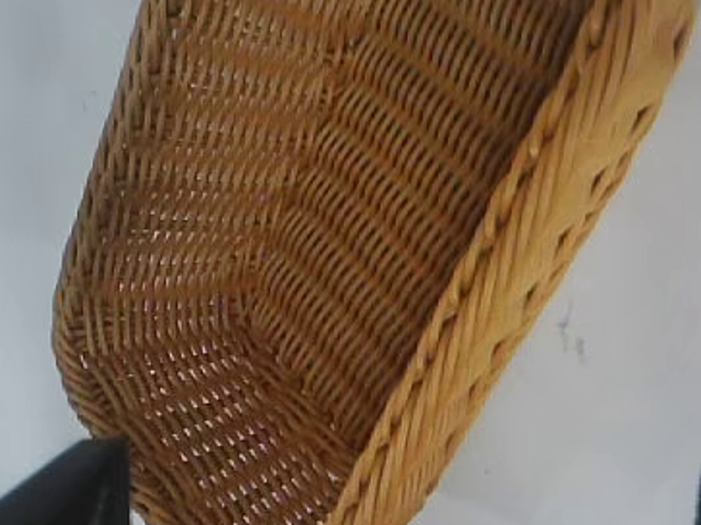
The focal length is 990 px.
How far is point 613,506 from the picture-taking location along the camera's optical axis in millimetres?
321

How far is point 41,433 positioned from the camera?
0.592m

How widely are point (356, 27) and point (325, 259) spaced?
0.095m

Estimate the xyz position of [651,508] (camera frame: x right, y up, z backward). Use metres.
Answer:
(0.096, -0.078, -0.311)

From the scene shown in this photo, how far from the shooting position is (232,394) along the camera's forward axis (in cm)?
41.7

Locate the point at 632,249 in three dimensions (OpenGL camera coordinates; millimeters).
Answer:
(91, 4, -314)

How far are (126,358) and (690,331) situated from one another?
227 millimetres

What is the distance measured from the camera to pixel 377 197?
39.0cm

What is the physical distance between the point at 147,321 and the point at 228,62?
0.115 meters

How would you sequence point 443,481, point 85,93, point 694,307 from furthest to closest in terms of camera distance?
1. point 85,93
2. point 443,481
3. point 694,307

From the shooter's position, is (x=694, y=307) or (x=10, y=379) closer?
(x=694, y=307)

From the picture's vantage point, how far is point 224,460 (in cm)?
38.8

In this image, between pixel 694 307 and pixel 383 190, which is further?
pixel 383 190

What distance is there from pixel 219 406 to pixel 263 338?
1.63 inches

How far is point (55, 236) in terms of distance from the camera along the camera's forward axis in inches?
22.75

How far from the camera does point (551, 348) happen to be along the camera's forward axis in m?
0.337

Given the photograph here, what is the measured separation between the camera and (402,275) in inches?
15.02

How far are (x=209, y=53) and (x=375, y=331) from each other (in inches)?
4.88

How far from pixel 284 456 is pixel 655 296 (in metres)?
0.163

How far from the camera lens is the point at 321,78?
0.398 metres

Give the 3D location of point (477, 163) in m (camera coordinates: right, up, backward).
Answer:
(0.046, 0.036, -0.354)

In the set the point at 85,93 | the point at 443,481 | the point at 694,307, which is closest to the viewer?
the point at 694,307

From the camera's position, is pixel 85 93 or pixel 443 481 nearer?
pixel 443 481
